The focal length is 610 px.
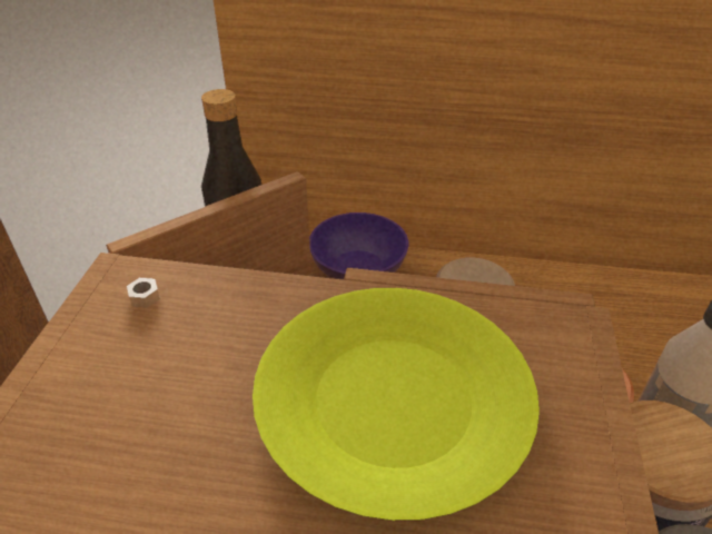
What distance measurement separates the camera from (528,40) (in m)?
0.793

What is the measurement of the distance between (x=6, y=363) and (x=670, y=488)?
858 mm

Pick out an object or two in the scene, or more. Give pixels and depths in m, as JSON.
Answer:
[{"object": "bowl", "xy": [357, 244], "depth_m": 0.743}, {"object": "plate", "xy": [395, 404], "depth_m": 0.362}, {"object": "nut", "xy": [140, 288], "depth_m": 0.437}]

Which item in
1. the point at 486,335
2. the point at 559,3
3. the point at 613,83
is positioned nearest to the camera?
the point at 486,335

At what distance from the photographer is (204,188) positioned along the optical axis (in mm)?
596

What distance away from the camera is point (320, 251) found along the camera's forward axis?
28.22 inches

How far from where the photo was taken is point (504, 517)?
31.4 cm

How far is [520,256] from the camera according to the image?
1.023 meters

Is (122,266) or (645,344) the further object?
(645,344)

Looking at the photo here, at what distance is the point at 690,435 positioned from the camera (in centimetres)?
43.2

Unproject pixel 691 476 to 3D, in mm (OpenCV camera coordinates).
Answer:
(224, 140, 408)

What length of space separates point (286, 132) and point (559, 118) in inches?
15.70

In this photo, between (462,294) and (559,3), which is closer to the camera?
(462,294)

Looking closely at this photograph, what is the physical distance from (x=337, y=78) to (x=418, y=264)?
31.3cm

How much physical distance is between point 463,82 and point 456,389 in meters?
0.581

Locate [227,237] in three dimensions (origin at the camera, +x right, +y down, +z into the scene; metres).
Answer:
(-0.113, -0.026, 0.537)

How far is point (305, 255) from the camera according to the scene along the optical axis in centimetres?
61.2

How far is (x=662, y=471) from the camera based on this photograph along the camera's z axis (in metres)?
0.411
